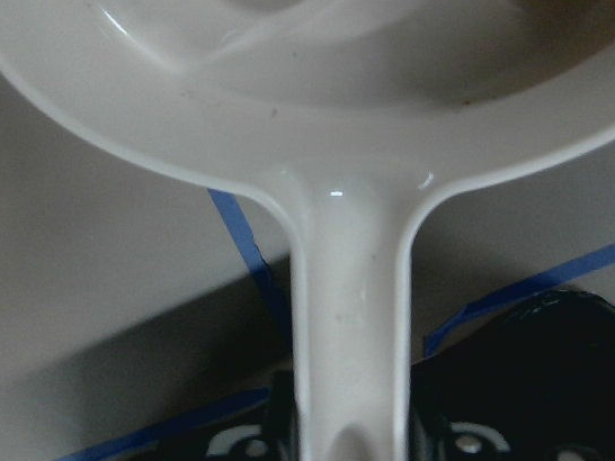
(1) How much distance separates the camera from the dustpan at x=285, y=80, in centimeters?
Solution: around 18.9 centimeters
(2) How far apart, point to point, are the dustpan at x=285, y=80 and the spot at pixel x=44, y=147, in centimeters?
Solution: around 11.6 centimeters
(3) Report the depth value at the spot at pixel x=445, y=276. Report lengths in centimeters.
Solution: around 25.2 centimeters
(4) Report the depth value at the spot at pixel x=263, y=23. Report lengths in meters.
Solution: around 0.190 meters
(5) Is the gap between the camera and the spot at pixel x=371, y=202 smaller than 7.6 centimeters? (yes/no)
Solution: no
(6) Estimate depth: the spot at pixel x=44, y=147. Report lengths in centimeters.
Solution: around 22.9 centimeters
